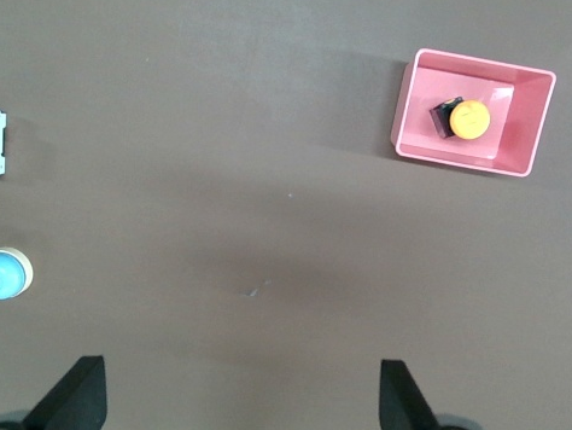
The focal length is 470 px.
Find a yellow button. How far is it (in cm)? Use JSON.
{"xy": [470, 117], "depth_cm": 46.6}
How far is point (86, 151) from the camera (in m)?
0.561
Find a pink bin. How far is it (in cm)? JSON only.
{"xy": [514, 93], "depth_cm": 53.3}
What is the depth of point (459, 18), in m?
0.523
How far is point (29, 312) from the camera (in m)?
0.604
